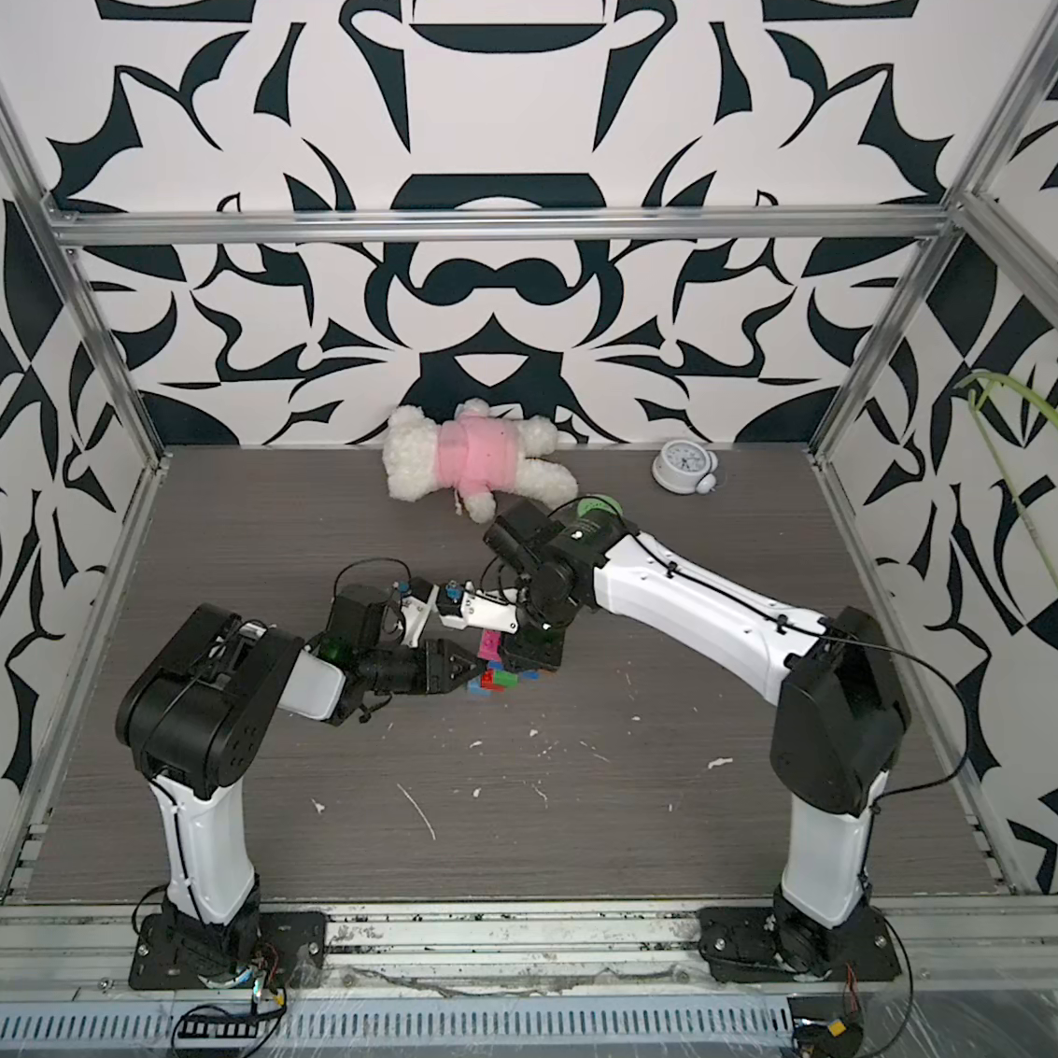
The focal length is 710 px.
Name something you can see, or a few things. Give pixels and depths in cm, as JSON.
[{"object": "white small alarm clock", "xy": [685, 466], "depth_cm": 116.0}, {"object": "aluminium cage frame", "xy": [1008, 992], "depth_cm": 73.5}, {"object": "white plush toy pink shirt", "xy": [474, 453], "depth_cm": 109.8}]
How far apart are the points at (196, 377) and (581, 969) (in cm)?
99.9
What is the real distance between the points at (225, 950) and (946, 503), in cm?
102.6
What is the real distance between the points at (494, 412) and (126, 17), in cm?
71.2
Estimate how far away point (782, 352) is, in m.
1.139
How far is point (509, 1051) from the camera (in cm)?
70.1
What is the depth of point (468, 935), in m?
0.768
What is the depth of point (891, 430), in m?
1.100
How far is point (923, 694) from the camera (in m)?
0.997
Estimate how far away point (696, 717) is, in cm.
92.7
